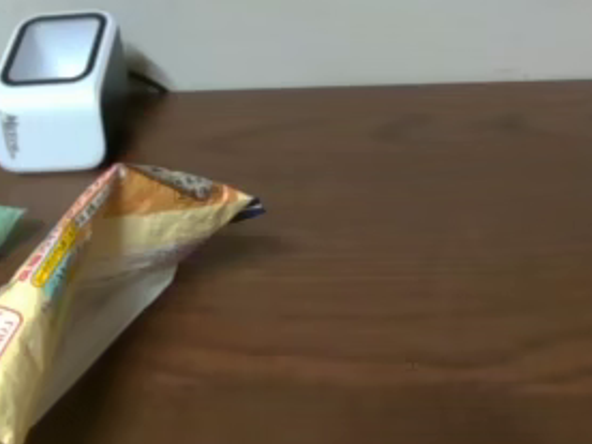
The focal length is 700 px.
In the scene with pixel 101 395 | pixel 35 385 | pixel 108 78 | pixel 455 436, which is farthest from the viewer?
pixel 108 78

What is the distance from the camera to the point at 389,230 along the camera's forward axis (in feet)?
1.386

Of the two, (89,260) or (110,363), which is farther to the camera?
(110,363)

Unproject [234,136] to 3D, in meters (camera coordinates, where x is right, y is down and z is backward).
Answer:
(-0.048, -0.068, -0.544)

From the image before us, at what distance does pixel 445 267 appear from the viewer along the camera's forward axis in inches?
15.39

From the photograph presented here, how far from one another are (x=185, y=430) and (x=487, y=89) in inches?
15.75

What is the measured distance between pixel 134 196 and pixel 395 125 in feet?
0.884

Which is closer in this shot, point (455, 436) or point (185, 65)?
point (455, 436)

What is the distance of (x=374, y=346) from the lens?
1.126 feet

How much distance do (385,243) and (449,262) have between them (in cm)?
4.0

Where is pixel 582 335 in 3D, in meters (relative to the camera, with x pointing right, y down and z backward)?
(0.137, 0.054, -0.339)

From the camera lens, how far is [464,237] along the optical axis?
0.413 metres

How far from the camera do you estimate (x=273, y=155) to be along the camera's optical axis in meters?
0.512

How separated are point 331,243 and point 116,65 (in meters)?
0.243

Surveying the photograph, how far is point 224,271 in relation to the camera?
0.401m

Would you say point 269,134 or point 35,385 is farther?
point 269,134

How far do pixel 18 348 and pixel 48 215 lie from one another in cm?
22.7

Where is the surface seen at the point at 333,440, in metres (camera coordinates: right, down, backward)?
(0.016, 0.092, -0.299)

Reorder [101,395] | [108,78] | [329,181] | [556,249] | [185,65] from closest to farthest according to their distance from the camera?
[101,395], [556,249], [329,181], [108,78], [185,65]

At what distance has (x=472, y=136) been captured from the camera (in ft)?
1.690

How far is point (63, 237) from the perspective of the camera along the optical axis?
287 mm

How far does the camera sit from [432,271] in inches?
15.27

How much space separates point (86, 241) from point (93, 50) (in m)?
0.266
